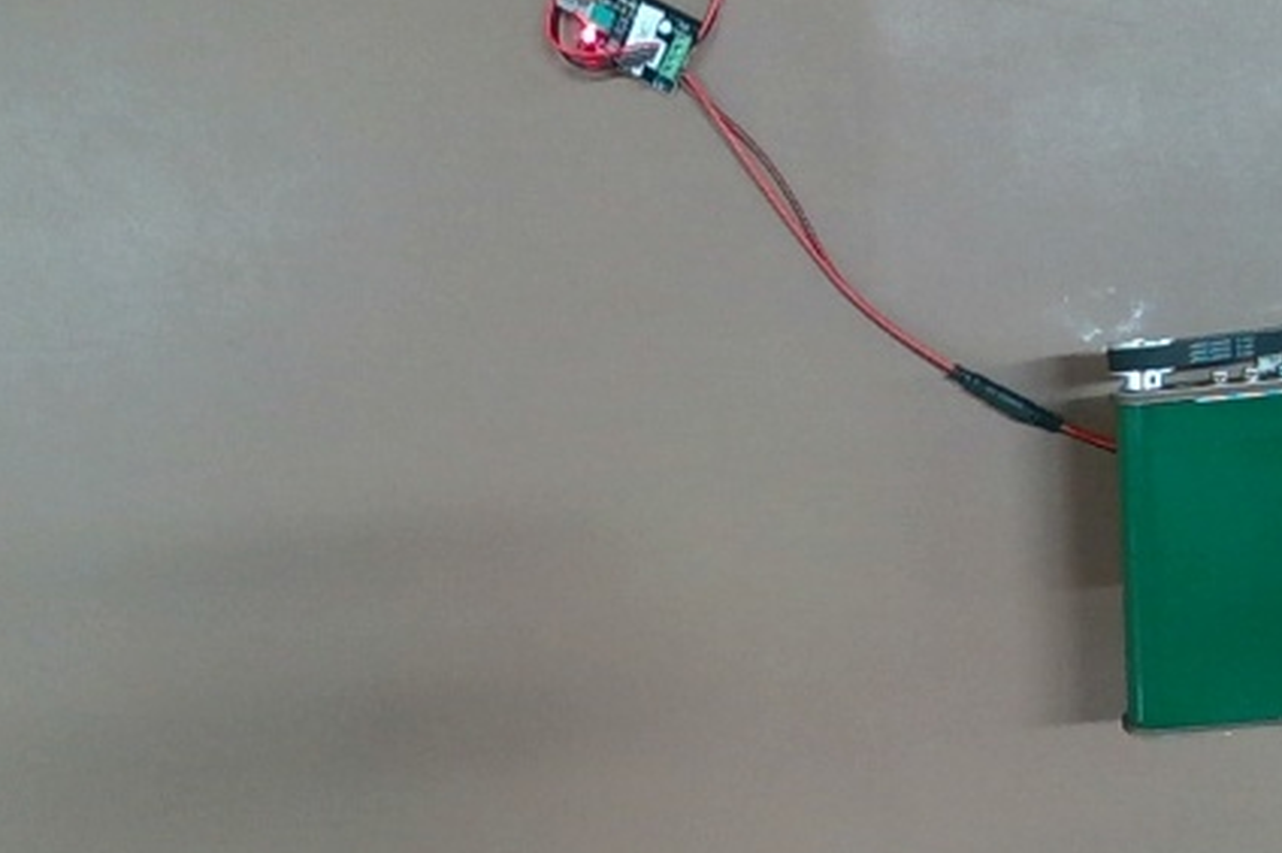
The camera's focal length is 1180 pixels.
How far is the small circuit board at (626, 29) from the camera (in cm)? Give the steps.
Real size ≈ 5.1 cm
Edge pixels: (585, 9), (685, 59)
Apparent size = sqrt((685 - 585)^2 + (59 - 9)^2) = 112 px
Depth = focal length * real size / apparent size = 1180 * 5.1 / 112 = 53.7 cm
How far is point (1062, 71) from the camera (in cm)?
54.2
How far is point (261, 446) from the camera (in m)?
0.590
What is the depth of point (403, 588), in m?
0.602
